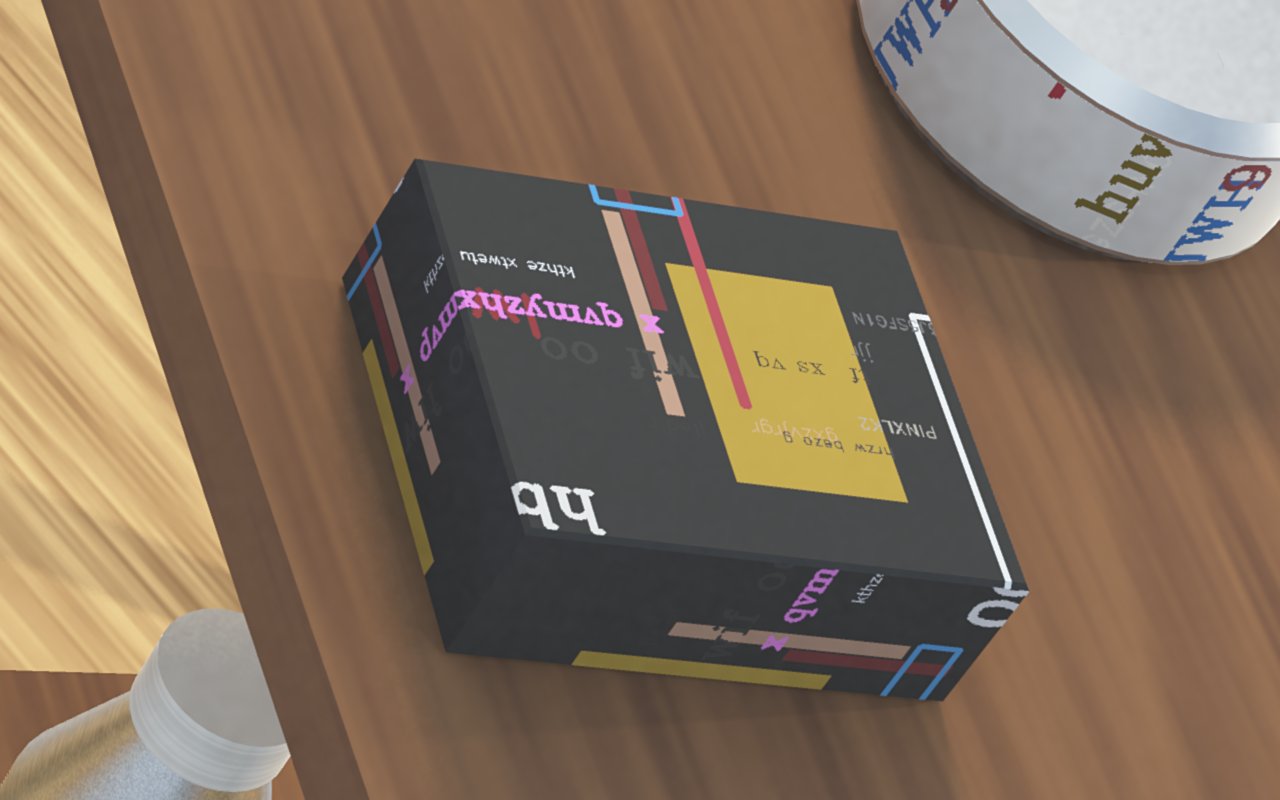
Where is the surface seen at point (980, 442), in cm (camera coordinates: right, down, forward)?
(5.4, 0.7, 82.4)

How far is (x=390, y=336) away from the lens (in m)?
0.763

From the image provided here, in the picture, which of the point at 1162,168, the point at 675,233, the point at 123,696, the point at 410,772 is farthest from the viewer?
the point at 123,696

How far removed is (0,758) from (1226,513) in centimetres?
32.0

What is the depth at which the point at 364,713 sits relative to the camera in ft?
2.370

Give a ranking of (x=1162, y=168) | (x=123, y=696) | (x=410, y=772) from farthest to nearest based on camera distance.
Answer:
(x=123, y=696) → (x=1162, y=168) → (x=410, y=772)

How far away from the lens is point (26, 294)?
117.7 centimetres

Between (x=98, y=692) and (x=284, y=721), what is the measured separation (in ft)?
1.171

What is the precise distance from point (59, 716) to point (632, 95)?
286mm

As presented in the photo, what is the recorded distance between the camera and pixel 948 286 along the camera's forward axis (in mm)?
847

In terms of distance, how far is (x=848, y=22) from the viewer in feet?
2.897

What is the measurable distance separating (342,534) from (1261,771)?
0.155 m

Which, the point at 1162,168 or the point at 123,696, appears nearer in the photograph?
the point at 1162,168

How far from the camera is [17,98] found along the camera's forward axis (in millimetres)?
1220

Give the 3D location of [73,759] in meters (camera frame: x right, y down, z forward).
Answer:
(-0.099, 0.063, 0.905)

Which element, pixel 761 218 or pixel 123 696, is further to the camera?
pixel 123 696

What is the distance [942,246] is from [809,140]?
2.8cm

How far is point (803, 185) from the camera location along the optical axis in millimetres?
847

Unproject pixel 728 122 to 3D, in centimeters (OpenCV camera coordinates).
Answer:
(1.5, -4.6, 84.9)

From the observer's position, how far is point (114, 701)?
910mm

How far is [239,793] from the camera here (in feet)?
2.950

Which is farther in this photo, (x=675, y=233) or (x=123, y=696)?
(x=123, y=696)

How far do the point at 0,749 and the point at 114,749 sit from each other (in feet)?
0.553
